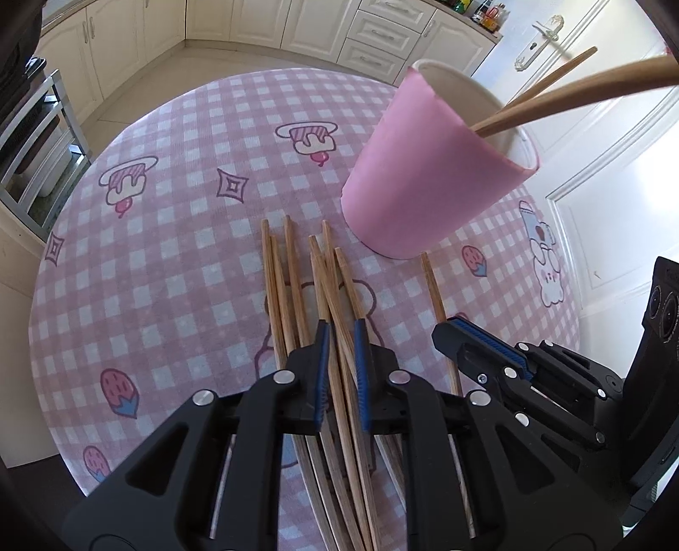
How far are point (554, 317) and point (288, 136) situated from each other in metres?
0.327

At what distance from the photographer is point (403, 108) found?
98mm

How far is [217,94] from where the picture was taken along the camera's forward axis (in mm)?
188

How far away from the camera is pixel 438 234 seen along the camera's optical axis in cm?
14.7

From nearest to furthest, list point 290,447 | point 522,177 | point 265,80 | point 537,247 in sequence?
1. point 522,177
2. point 290,447
3. point 265,80
4. point 537,247

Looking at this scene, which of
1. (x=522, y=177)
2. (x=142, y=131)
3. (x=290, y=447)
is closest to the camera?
(x=522, y=177)

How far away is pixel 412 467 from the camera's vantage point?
0.045 metres

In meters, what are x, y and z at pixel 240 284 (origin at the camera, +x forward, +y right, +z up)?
(0.141, -0.057, -0.013)

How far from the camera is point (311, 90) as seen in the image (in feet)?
0.727

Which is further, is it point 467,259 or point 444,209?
point 467,259

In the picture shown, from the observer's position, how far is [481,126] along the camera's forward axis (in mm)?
76

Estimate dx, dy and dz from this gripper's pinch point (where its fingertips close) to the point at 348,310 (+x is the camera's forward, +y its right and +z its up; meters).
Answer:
(0.024, 0.004, 0.005)

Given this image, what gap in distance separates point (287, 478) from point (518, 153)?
0.225 metres

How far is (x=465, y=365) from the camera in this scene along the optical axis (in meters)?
0.111

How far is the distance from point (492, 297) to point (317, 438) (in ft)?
0.569

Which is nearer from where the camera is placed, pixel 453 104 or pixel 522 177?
pixel 522 177

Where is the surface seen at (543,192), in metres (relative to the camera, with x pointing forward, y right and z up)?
(0.415, 0.421, 0.144)

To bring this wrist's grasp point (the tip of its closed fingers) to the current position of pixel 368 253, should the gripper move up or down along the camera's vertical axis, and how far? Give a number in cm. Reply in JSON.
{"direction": "up", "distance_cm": 4.0}

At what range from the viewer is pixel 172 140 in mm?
158

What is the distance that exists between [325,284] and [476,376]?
3.83 inches

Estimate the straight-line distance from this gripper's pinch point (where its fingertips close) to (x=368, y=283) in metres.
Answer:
0.044

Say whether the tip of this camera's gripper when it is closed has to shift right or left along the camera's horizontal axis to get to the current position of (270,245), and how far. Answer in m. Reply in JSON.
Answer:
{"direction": "left", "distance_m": 0.042}

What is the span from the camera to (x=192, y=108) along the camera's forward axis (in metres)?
0.175

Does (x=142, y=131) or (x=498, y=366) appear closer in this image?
(x=498, y=366)

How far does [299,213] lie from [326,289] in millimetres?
54

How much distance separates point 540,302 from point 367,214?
0.217m

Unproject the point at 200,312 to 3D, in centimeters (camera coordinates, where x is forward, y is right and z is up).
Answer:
(12.8, -7.8, -2.8)
